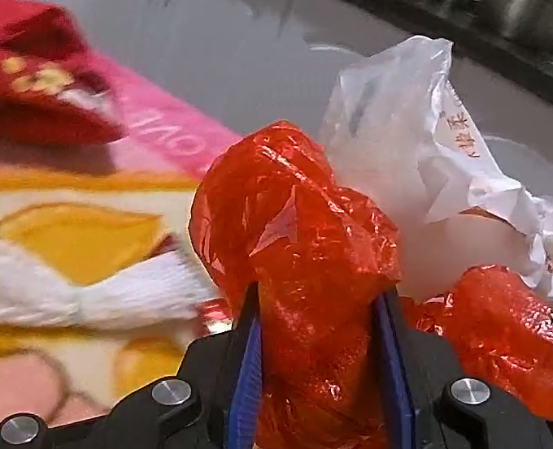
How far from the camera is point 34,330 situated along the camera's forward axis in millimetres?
278

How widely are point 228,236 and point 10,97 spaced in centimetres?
31.3

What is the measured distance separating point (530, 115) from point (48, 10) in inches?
29.73

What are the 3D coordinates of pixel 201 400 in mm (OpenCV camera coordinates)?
(-13, 31, 83)

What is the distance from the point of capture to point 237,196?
0.141 meters

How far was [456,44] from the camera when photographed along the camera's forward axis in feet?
2.643

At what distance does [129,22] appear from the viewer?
1.330m

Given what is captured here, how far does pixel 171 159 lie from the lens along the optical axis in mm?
485

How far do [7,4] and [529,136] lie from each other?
805 millimetres

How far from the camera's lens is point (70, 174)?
410mm

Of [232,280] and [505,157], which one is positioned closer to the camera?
[232,280]

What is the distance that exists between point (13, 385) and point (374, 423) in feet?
0.719

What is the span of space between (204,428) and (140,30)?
1.417 metres

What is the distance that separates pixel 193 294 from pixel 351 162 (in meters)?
0.176

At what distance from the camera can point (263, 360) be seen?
11.4 cm

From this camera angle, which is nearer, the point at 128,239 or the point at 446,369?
the point at 446,369

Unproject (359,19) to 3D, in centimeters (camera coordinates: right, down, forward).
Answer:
(15.9, -40.1, 91.6)

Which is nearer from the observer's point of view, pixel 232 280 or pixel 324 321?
pixel 324 321

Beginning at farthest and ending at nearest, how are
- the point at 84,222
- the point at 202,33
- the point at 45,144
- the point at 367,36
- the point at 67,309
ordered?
the point at 202,33, the point at 367,36, the point at 45,144, the point at 84,222, the point at 67,309

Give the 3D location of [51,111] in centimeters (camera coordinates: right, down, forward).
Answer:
(-19.4, -9.2, 39.0)

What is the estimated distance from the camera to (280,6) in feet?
3.344

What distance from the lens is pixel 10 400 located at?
23.5 cm

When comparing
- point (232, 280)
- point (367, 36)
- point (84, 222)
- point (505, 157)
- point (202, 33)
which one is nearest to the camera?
point (232, 280)
